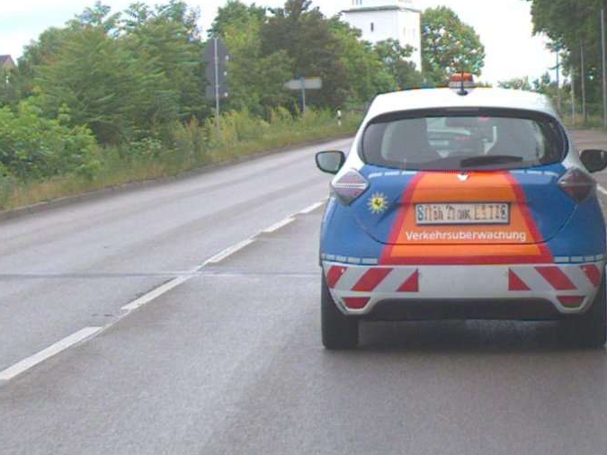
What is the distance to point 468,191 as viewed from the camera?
1722 cm

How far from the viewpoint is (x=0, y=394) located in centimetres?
1597

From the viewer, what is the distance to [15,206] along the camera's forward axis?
130 ft

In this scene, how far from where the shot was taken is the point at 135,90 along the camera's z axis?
59.0 m

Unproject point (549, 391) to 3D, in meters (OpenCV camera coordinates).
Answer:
(1.27, 0.84, 15.95)

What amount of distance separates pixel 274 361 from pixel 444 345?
1.10 metres

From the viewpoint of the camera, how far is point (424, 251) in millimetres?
17303

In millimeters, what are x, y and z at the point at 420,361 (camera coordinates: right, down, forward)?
(666, 751, 17524)

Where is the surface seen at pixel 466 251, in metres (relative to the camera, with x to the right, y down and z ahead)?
(0.91, 0.13, 17.28)

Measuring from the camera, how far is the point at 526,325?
1730cm

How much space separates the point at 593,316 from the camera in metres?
17.3

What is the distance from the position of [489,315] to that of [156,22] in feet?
159

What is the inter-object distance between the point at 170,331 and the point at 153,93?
39.8m

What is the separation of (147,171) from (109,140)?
411cm

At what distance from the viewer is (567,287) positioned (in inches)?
676

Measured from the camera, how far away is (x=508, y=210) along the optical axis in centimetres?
1727
